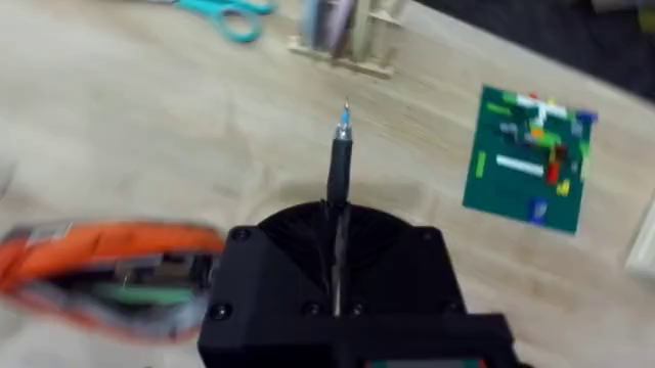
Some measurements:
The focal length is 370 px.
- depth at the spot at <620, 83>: 1.475 meters.
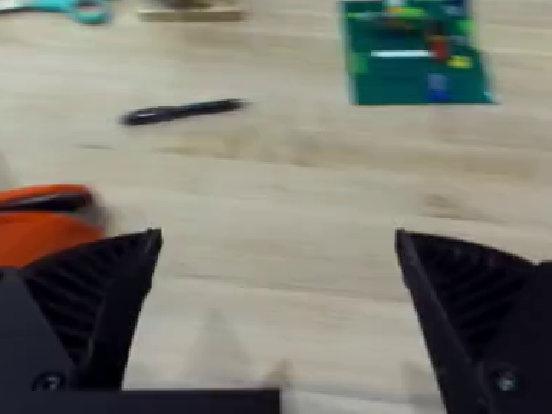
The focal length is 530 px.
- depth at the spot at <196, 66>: 0.620 meters.
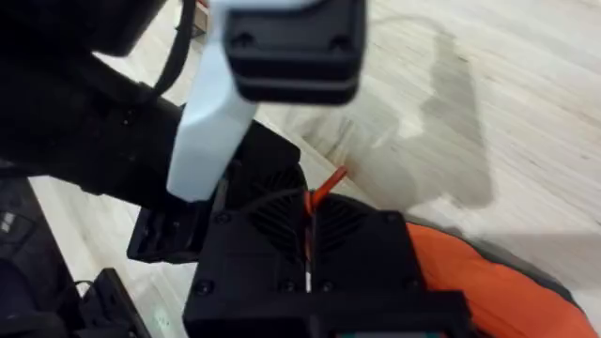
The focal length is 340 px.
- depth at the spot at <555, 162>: 0.259 meters.
